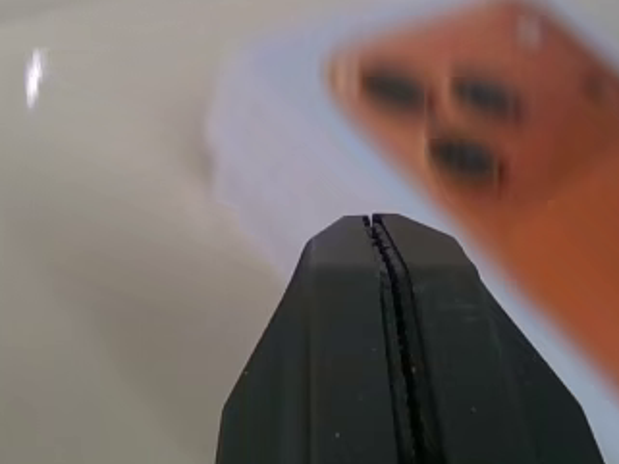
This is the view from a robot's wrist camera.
Which one is more in the foreground, pixel (564,389) or pixel (322,154)?
=> pixel (564,389)
Is pixel (477,380) less than 11 centimeters out from the lens? Return a boolean.
=> True
Which of the two, pixel (191,172) or pixel (307,153), is further from the camera?
=> pixel (191,172)
Which of pixel (326,280) and pixel (552,95) is at the greater distance from the camera?
=> pixel (552,95)
Tell me the distance between pixel (307,153) and pixel (191,172). Give it in cm.
=> 5.2
